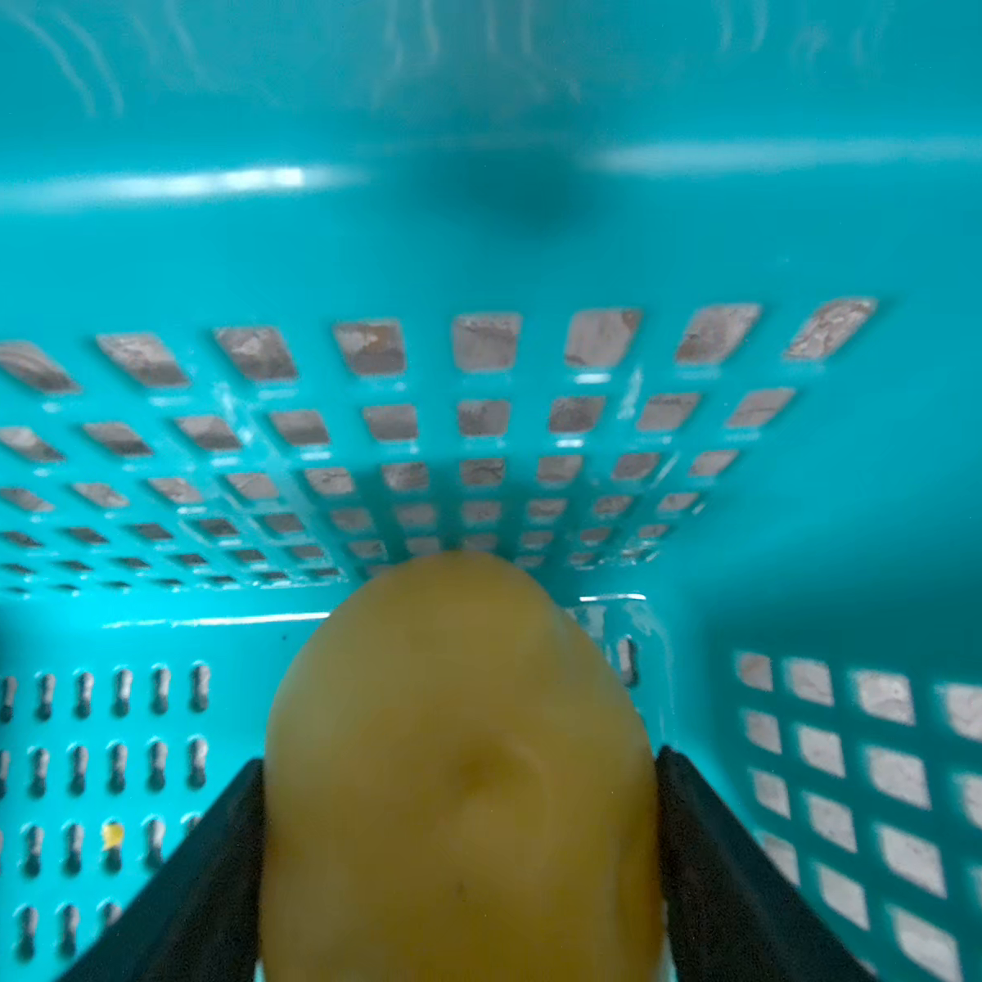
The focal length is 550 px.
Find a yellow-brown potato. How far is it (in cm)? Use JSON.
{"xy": [464, 792], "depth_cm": 7.3}
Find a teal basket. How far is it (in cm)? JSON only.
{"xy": [763, 312], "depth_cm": 5.0}
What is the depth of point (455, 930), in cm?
6.8
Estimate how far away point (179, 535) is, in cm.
8.9
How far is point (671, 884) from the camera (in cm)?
8.5
